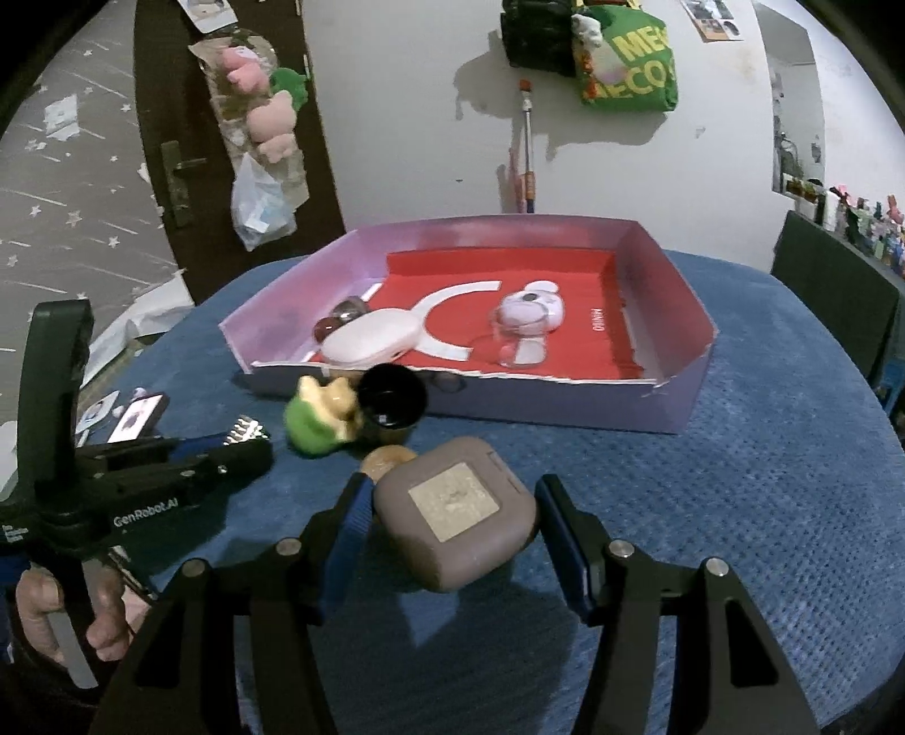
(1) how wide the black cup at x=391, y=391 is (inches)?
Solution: 1.4 in
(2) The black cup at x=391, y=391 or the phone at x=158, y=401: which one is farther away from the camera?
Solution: the phone
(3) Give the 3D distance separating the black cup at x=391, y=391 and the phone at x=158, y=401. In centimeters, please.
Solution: 28.5 cm
